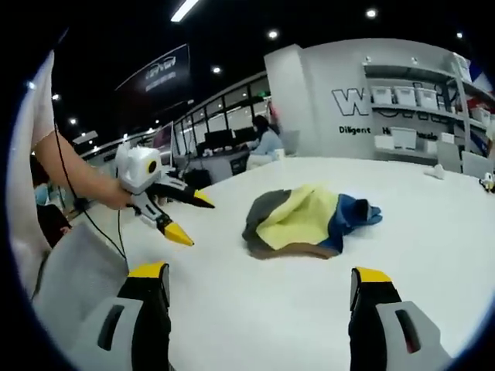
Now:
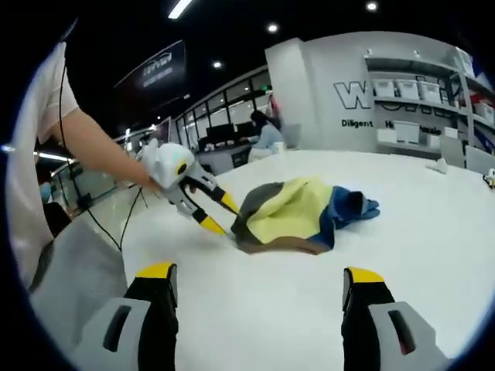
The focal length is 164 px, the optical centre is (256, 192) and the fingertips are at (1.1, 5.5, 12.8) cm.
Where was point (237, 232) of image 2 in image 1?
[248, 238]
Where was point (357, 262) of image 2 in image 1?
[365, 264]
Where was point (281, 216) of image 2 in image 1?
[290, 223]
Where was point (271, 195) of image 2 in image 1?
[279, 203]
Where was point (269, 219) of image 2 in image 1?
[278, 225]
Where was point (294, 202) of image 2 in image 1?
[302, 210]
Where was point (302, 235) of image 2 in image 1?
[312, 241]
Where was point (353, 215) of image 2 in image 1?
[359, 221]
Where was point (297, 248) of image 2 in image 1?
[308, 254]
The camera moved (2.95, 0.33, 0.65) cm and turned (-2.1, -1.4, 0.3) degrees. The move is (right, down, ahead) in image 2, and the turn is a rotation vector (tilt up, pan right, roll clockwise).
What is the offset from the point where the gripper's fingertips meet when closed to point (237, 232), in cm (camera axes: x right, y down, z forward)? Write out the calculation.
Same point in image 1: (248, 238)
Lens distortion: too large to triangulate
Depth by eye: about 31.8 cm
Right of the camera: about -3.9 cm
Down from the camera: about 7.8 cm
Offset = (right, down, depth) - fingertips = (-3.9, 7.8, 31.8) - (1.1, 5.5, 12.8) = (-5.0, 2.3, 19.0) cm
Would the fingertips close on that exact spot? no
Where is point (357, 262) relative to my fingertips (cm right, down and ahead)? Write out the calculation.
Same point in image 1: (365, 264)
Lens distortion: too large to triangulate
Depth by eye: about 19.9 cm
Right of the camera: about 15.4 cm
Down from the camera: about 10.6 cm
Offset = (right, down, depth) - fingertips = (15.4, 10.6, 19.9) - (1.1, 5.5, 12.8) = (14.3, 5.1, 7.1) cm
Would the fingertips close on that exact spot? no
